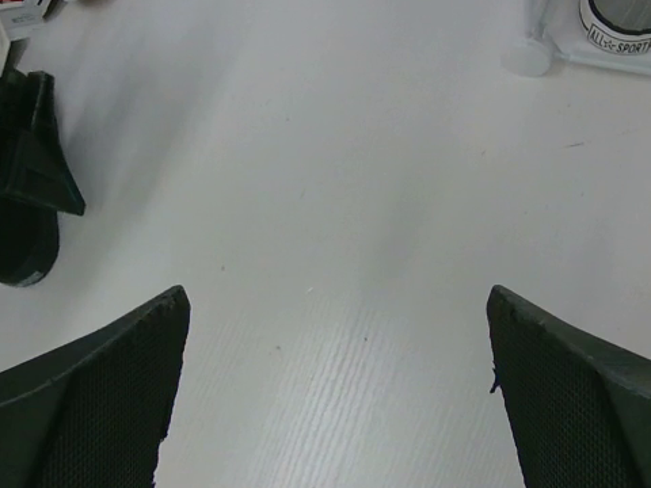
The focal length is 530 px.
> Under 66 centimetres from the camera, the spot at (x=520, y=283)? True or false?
true
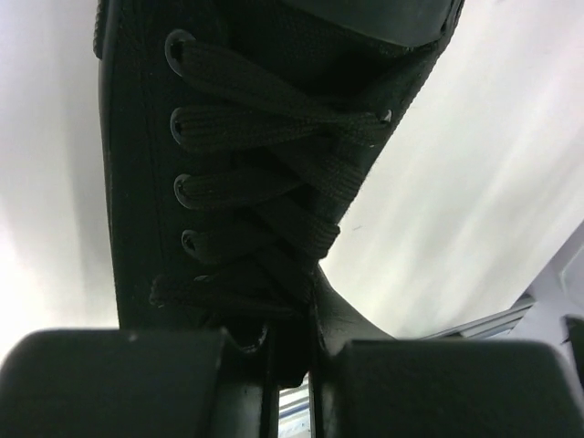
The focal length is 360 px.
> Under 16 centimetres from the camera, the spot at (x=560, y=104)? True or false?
false
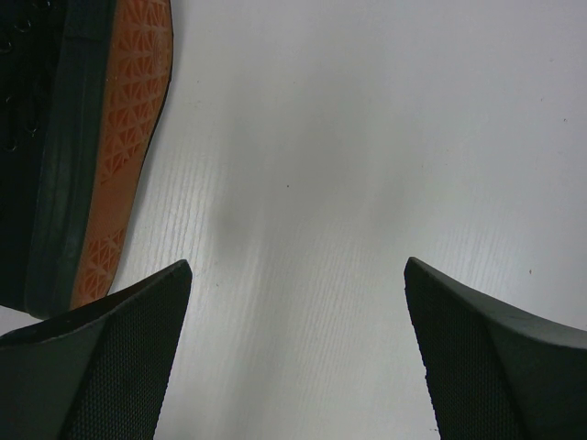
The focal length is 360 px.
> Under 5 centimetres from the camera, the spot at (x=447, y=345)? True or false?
false
